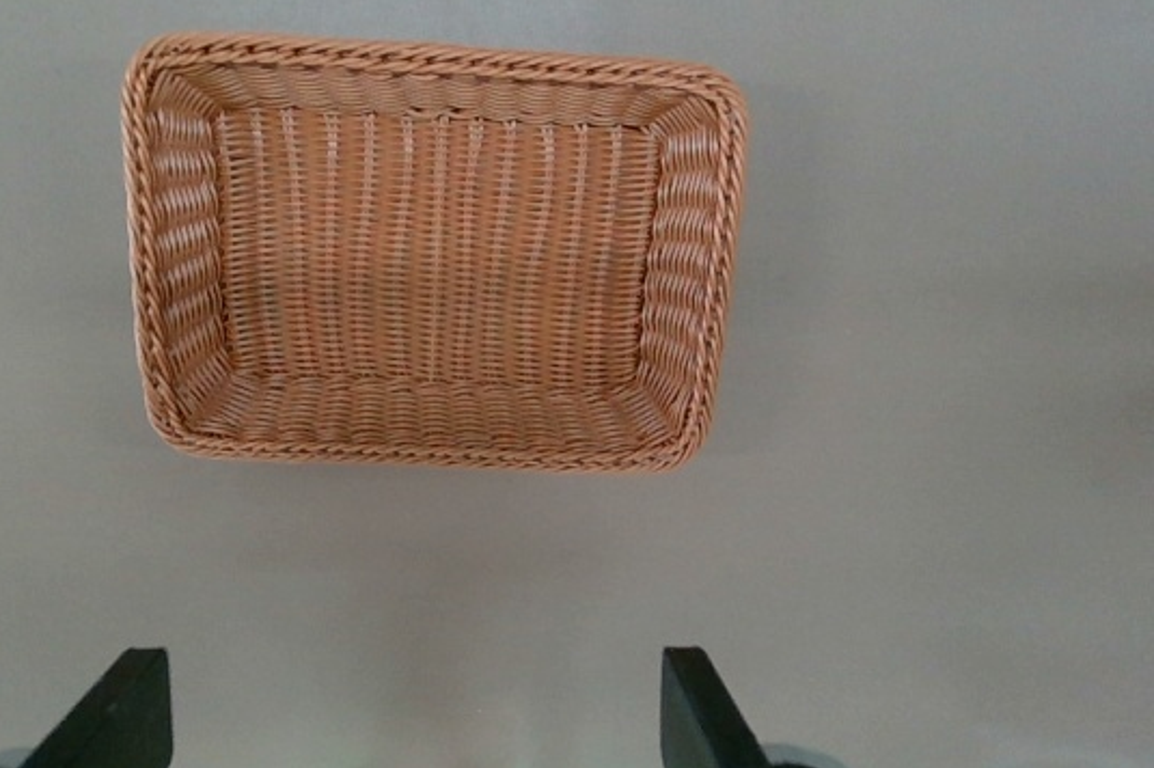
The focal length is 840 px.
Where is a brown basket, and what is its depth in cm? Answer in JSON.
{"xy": [413, 253], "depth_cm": 53.4}
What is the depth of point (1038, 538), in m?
0.614
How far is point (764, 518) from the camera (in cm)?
60.1
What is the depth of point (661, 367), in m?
0.541
